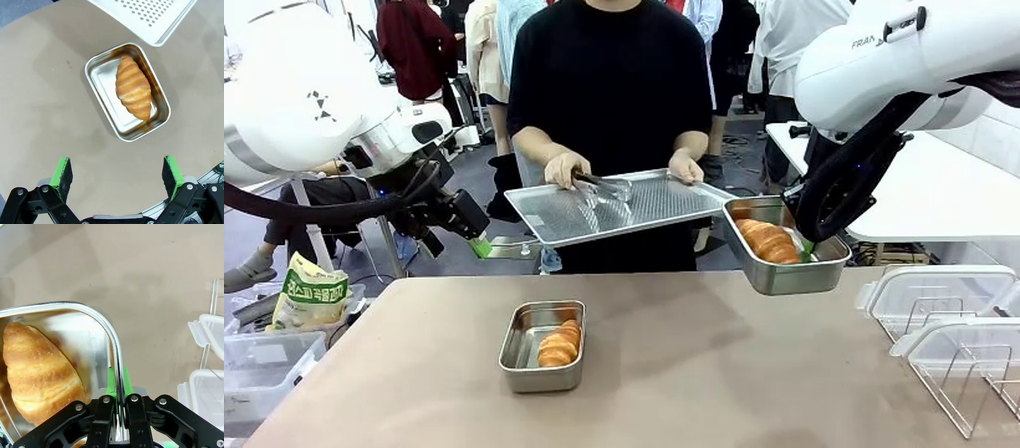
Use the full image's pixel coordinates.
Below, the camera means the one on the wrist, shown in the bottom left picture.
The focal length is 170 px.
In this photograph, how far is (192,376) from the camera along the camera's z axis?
12.18 inches

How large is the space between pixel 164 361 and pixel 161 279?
17.6 cm

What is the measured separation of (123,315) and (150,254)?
0.460 ft

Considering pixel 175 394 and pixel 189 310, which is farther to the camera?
pixel 175 394

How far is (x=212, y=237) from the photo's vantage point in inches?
11.08

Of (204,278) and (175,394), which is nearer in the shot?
(204,278)

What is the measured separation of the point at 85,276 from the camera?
0.338 m

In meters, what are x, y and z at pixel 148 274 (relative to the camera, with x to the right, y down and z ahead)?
(0.072, -0.125, 0.321)

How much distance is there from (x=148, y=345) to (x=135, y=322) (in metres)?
0.055

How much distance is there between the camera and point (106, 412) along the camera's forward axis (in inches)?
3.67

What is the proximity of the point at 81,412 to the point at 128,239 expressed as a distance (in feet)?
1.084

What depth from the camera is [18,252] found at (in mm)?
342

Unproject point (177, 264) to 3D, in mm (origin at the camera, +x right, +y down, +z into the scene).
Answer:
(134, -146, 309)

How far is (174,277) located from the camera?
1.035 ft

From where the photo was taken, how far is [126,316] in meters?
0.346

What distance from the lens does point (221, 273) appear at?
11.71 inches
